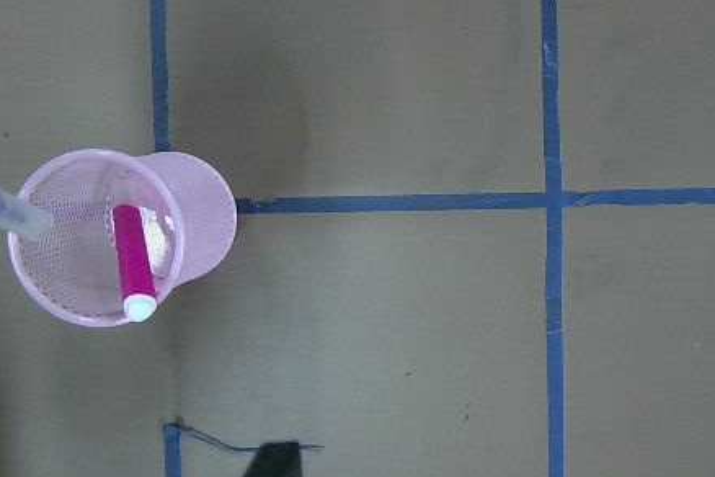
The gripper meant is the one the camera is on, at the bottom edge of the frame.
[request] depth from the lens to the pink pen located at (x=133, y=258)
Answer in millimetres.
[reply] 399
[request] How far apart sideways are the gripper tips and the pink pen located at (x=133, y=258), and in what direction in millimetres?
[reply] 191 to the left
